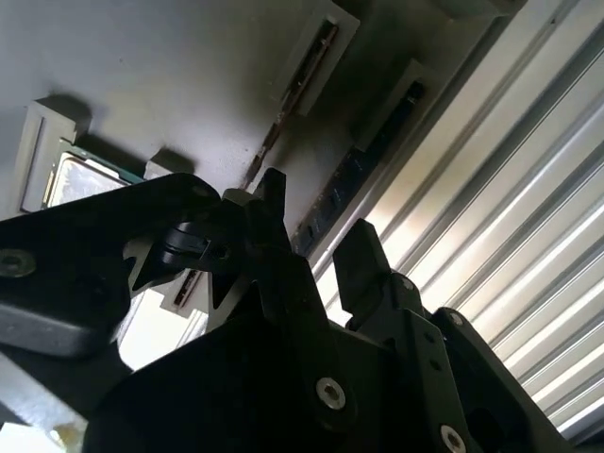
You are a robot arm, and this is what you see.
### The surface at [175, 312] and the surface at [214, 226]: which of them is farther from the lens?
surface at [175, 312]

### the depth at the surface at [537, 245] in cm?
19.0

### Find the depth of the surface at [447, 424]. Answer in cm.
6.8

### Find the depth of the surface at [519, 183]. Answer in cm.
17.4

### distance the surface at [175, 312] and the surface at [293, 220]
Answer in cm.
7.0

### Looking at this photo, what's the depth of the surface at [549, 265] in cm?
19.6

